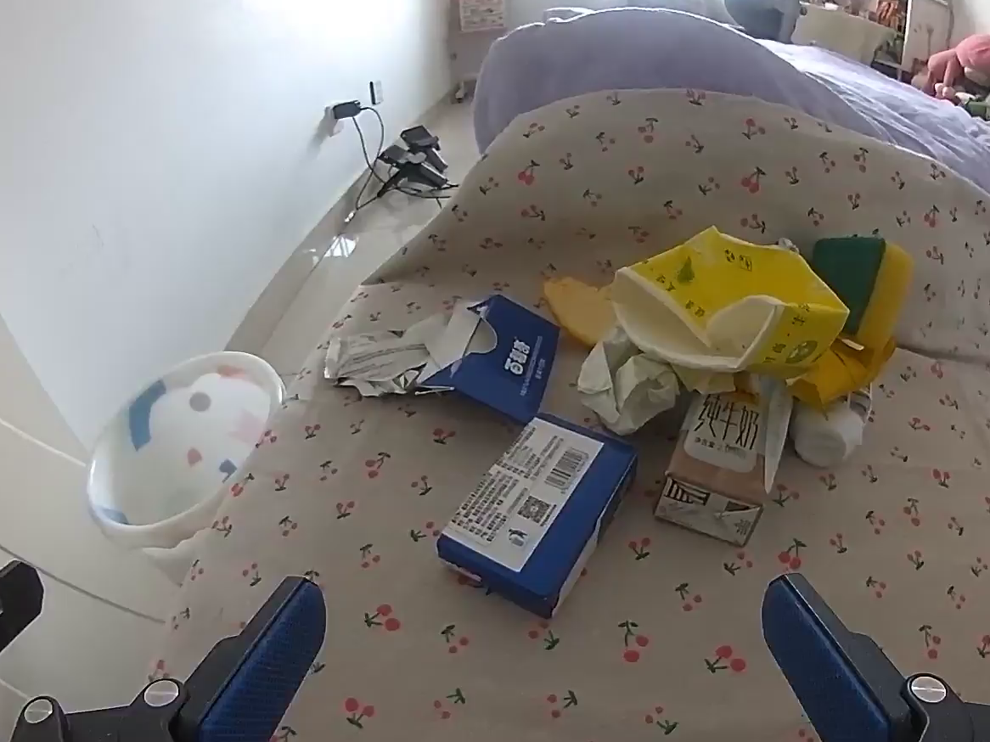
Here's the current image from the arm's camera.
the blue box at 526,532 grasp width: 60 mm
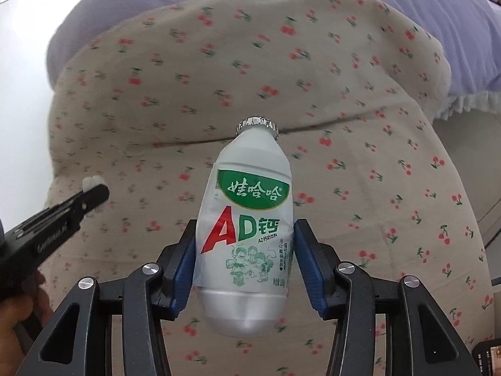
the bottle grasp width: 45 mm
